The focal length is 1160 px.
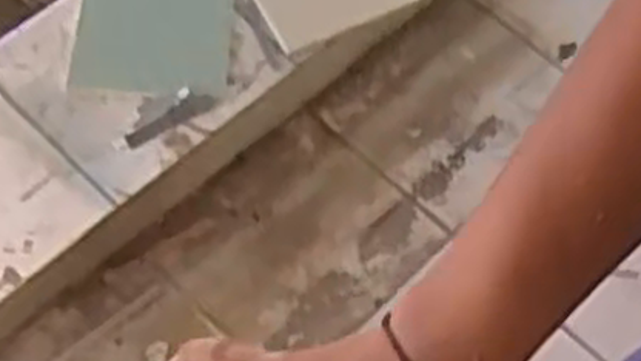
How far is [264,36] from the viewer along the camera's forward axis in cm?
158.2

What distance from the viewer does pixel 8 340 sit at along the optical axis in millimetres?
1462

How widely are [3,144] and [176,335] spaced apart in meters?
0.321

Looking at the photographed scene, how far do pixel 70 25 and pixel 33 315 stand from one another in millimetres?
383

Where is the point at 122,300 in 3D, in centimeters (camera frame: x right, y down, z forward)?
(-25.2, 15.2, 149.3)

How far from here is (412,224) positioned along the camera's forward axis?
1.530 meters

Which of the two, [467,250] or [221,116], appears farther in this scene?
[221,116]

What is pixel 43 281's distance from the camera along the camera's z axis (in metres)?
1.464

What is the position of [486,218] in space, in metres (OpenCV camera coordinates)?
(0.065, 0.015, 0.453)

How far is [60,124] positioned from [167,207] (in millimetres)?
171

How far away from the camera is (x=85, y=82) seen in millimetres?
1553

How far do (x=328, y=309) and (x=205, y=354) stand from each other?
1012mm

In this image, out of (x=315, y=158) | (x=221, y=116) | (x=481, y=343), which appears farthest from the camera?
(x=315, y=158)

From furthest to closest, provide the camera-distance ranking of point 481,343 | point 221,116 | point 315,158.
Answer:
point 315,158
point 221,116
point 481,343

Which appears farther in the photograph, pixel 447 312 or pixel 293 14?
pixel 293 14

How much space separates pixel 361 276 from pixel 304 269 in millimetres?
75

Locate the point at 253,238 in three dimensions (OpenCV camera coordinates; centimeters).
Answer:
(-8.7, 7.5, 151.1)

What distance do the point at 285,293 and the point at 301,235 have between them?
3.10 inches

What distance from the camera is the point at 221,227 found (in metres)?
1.515

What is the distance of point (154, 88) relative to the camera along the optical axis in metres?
1.571

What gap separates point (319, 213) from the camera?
1.524m

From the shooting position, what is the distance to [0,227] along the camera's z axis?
1.425 metres
